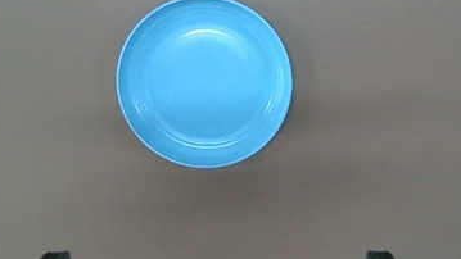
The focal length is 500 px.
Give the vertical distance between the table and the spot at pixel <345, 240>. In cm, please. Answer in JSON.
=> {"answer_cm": 0.0}
